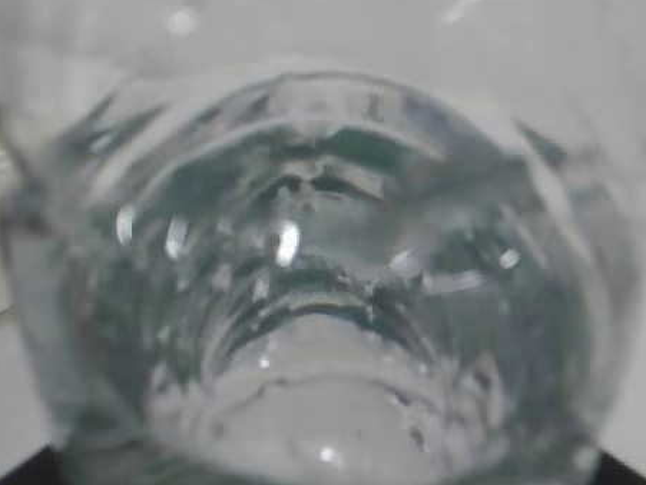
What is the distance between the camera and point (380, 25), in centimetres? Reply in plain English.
I'd say 36.0 cm.
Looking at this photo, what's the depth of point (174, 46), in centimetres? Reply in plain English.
About 37.4 cm.
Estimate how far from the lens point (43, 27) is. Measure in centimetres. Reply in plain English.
Roughly 39.0 cm from the viewpoint.
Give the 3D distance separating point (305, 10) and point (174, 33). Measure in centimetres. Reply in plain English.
I'd say 7.3 cm.
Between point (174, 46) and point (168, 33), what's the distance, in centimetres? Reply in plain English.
Straight line: 0.8 cm.
